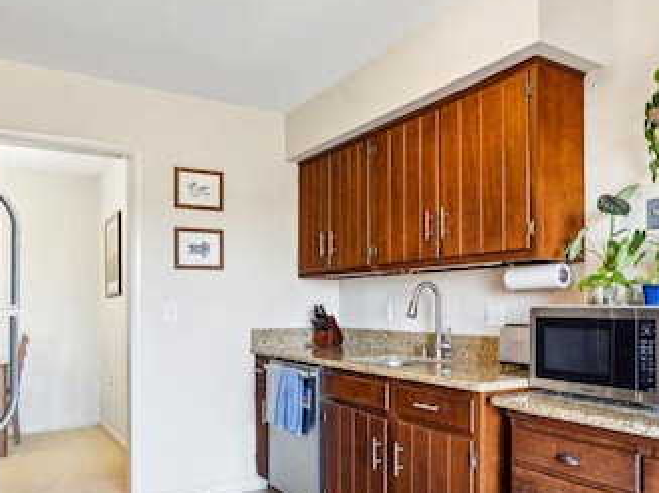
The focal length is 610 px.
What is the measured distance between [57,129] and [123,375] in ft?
8.05

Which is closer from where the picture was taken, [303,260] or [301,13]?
[301,13]

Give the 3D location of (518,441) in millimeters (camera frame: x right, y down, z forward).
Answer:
(649, 669, 1981)

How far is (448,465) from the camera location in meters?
2.28

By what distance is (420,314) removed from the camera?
137 inches

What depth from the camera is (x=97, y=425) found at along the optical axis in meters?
5.98

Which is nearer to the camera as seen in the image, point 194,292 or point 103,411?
point 194,292

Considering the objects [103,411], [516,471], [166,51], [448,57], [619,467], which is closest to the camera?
[619,467]

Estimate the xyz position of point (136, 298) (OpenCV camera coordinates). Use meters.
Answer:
(-1.11, 0.32, 3.66)

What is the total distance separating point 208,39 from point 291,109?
1.06m

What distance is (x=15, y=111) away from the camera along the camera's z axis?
11.3 feet

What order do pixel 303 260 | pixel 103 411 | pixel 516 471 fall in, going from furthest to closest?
1. pixel 103 411
2. pixel 303 260
3. pixel 516 471

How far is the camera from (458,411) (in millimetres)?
2248

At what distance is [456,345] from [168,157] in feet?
6.70

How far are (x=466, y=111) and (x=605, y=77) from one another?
1.94 ft

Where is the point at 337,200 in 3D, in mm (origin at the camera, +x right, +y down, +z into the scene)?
(63, -267, 3773)

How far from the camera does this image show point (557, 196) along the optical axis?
2437 millimetres

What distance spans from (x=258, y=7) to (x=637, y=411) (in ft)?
7.28

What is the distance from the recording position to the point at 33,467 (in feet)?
14.8

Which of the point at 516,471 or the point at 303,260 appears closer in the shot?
the point at 516,471

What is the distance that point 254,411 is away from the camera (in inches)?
153

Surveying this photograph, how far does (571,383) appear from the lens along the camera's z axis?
6.62 ft

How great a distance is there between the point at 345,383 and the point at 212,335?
3.94ft
